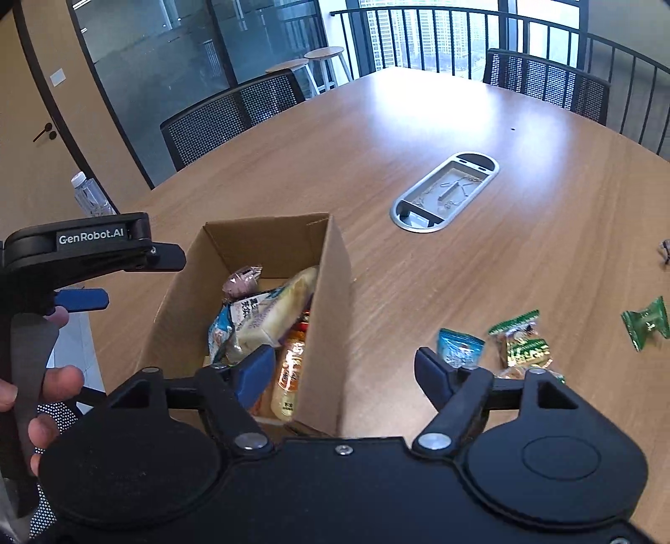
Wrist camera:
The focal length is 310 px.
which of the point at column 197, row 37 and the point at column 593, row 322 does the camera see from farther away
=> The point at column 197, row 37
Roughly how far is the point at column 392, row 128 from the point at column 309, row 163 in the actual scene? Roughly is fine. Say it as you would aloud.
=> Twenty centimetres
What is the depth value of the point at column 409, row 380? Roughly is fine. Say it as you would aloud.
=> Twenty-eight centimetres
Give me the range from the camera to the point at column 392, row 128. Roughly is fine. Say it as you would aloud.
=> Sixty-one centimetres
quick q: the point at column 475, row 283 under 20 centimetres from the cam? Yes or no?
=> No
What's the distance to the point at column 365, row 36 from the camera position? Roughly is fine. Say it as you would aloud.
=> One hundred seventy-five centimetres
